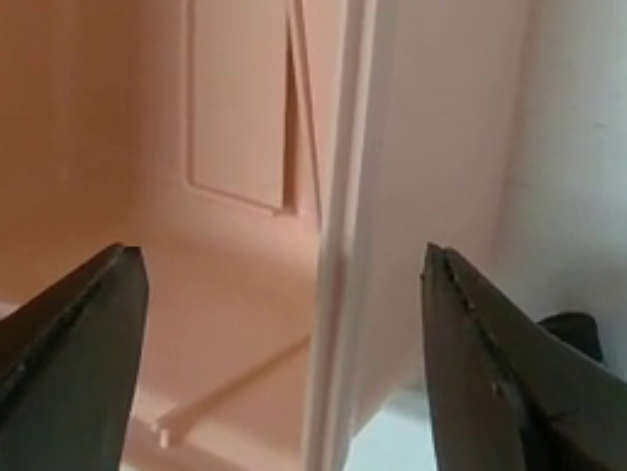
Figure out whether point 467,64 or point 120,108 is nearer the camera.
point 467,64
